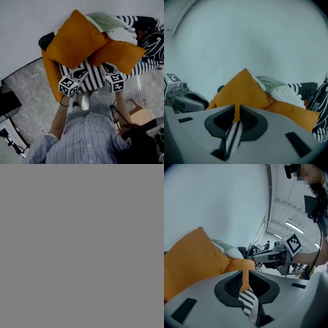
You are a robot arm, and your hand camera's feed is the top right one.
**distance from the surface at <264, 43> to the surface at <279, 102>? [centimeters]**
The distance is about 49 cm.

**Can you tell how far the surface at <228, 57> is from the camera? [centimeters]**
The surface at <228, 57> sits about 46 cm away.

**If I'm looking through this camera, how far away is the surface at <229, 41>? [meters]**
0.39 m, roughly.

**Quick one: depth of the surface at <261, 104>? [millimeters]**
About 304 mm from the camera.

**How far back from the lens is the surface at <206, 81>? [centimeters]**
Somewhere near 64 cm.

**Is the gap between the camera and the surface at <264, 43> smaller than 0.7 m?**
Yes

